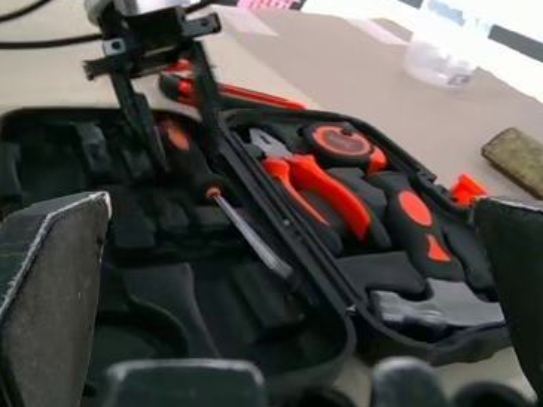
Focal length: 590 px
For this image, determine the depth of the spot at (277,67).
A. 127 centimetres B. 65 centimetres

B. 65 centimetres

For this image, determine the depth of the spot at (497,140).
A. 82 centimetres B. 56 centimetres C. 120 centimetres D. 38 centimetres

B. 56 centimetres

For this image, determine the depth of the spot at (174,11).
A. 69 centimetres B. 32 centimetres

B. 32 centimetres

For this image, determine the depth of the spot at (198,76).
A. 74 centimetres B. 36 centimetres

B. 36 centimetres

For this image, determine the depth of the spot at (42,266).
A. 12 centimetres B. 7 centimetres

B. 7 centimetres

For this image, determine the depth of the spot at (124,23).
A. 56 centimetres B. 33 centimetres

B. 33 centimetres

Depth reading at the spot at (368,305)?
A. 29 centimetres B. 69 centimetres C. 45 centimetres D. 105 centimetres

A. 29 centimetres

